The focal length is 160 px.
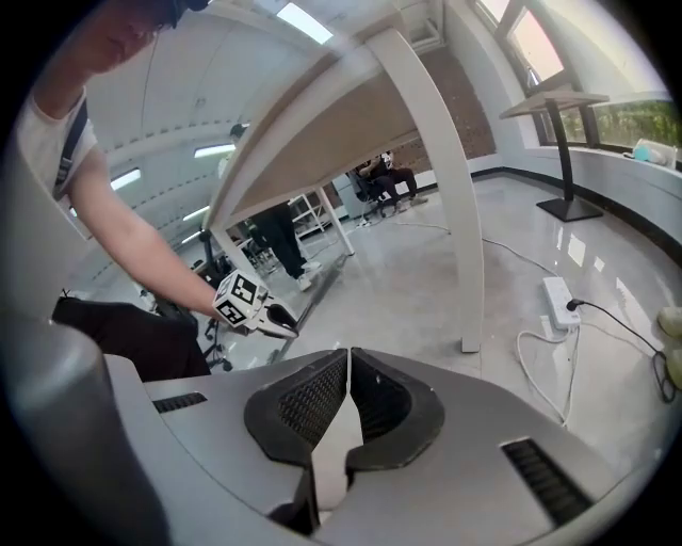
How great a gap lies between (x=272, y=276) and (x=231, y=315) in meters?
2.129

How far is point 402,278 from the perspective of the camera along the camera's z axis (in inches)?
32.75

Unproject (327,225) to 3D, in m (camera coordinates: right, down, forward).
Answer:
(-0.467, -1.087, 3.698)

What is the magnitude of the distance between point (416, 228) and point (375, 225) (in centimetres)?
73.4

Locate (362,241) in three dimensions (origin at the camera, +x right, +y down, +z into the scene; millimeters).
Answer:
(157, -314, 1650)

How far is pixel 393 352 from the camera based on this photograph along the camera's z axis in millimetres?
512

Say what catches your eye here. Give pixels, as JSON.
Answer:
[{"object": "power strip", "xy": [558, 293]}]

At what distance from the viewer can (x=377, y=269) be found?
1032mm

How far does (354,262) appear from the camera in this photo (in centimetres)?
129.7

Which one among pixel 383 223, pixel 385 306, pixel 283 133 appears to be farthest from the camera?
pixel 383 223

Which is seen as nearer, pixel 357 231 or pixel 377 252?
pixel 377 252

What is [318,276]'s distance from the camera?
138.8cm

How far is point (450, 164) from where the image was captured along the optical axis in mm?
185

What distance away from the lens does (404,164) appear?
8.309 ft

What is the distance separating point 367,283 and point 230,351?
1065 mm

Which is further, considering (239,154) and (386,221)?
(386,221)

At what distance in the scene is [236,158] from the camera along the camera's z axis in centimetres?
27.1

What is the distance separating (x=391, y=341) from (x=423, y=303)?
211mm
